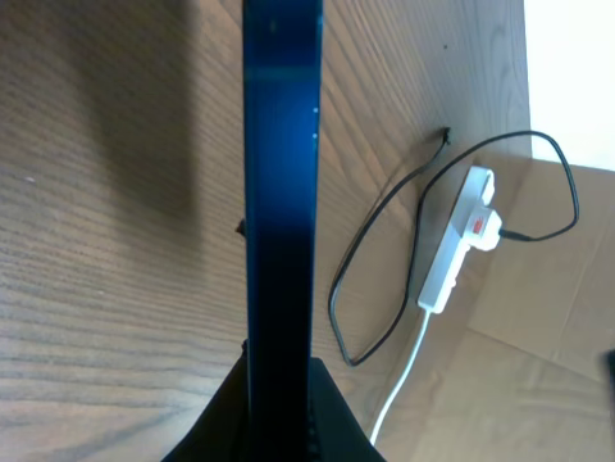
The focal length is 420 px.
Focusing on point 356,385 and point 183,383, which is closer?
point 183,383

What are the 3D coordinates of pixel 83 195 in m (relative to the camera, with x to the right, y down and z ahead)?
(-0.087, -0.014, 0.157)

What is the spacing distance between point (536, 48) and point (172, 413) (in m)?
0.670

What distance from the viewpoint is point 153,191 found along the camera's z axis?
182 mm

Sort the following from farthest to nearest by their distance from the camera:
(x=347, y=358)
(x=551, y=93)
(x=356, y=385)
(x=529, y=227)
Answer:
(x=529, y=227) > (x=551, y=93) > (x=356, y=385) > (x=347, y=358)

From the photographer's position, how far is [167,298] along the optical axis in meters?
0.208

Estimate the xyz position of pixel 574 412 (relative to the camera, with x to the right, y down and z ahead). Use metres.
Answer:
(0.511, 0.348, 0.818)

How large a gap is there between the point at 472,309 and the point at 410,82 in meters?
0.720

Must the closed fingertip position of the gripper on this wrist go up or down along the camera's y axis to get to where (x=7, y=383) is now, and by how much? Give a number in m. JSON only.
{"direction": "down", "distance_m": 0.025}

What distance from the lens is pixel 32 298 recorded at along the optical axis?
15.2cm

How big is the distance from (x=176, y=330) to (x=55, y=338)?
0.065m

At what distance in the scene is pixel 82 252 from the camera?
0.536 ft

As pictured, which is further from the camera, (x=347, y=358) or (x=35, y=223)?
(x=347, y=358)

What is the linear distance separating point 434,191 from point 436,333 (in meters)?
0.332

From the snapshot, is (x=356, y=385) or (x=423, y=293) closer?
(x=356, y=385)

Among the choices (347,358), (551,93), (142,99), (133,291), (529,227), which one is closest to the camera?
(142,99)

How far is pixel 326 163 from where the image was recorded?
0.288m

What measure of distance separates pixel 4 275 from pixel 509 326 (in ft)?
3.156

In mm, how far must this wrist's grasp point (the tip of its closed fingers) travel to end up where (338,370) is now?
348

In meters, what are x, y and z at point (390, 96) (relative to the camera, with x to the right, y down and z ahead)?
(0.065, -0.106, 0.332)

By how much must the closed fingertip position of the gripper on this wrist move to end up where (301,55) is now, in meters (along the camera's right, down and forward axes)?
(0.005, -0.055, -0.044)

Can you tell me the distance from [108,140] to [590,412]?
3.178 ft

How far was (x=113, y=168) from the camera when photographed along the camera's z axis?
164 millimetres

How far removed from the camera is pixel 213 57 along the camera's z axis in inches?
7.32

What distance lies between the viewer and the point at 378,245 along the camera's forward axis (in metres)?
0.407

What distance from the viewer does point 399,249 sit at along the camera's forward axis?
1.496ft

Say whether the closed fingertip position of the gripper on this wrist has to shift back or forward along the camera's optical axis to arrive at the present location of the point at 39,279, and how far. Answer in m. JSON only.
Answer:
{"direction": "forward", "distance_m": 0.057}
